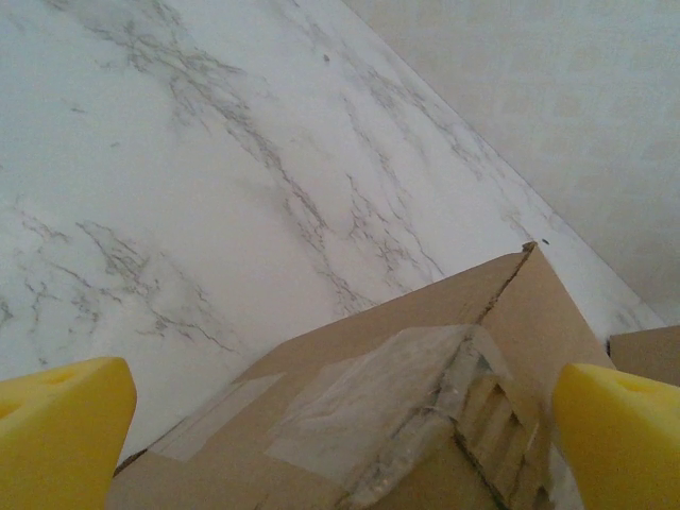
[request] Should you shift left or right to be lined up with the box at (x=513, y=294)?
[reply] right
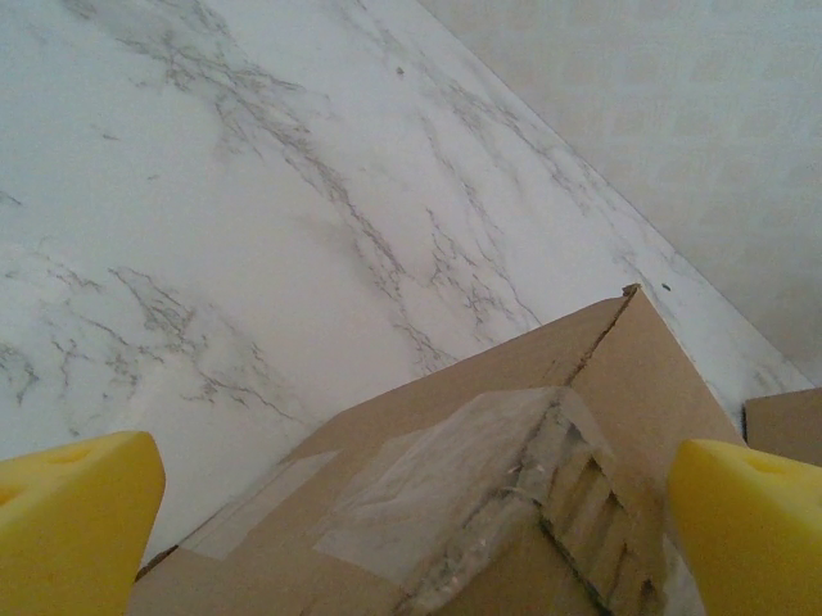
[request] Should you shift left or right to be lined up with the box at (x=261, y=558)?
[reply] left
